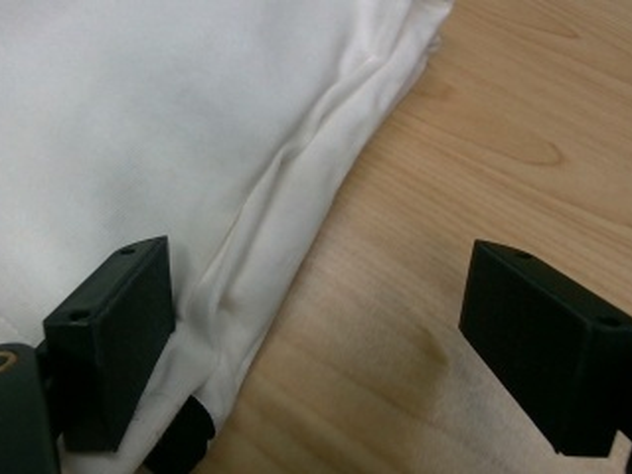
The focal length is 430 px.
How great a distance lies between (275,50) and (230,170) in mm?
43

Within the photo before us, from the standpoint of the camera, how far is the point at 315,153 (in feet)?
0.360

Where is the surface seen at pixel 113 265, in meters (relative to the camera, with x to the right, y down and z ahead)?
(-0.037, 0.005, 0.076)

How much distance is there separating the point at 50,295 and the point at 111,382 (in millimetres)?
33

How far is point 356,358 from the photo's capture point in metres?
0.109

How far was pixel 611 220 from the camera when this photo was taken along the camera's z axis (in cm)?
14.0

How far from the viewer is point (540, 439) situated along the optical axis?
10.7 centimetres

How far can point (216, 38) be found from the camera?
12.1cm

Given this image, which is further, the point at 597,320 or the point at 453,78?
the point at 453,78

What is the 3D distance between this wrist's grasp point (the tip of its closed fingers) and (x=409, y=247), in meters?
0.030

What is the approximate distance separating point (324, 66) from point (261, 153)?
1.48 inches

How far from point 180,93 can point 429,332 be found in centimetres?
9.1

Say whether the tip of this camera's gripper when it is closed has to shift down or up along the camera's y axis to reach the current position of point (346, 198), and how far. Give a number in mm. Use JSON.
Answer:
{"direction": "up", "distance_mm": 20}

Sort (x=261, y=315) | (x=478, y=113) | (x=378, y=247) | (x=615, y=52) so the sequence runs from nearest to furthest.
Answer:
1. (x=261, y=315)
2. (x=378, y=247)
3. (x=478, y=113)
4. (x=615, y=52)

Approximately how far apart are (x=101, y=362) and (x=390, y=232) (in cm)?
8.6

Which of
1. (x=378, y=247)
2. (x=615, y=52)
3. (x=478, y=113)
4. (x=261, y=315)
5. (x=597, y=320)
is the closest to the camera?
(x=597, y=320)

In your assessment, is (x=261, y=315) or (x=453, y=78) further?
(x=453, y=78)

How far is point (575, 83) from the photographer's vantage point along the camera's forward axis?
6.54 inches

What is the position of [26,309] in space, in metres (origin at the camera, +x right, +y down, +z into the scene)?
(-0.060, 0.015, 0.083)

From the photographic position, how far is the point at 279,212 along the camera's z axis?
100 millimetres

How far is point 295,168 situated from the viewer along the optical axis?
0.106m

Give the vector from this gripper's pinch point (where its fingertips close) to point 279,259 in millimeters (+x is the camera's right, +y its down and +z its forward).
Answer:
(-7, -3, -16)

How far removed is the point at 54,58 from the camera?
111mm

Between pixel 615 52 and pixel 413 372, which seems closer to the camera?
pixel 413 372

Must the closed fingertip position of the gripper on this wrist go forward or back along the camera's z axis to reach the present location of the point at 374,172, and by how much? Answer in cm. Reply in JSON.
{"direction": "forward", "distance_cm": 2.2}

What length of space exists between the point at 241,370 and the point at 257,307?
0.056ft

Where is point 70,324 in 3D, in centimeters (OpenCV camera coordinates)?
(-3.6, 1.3, 5.9)
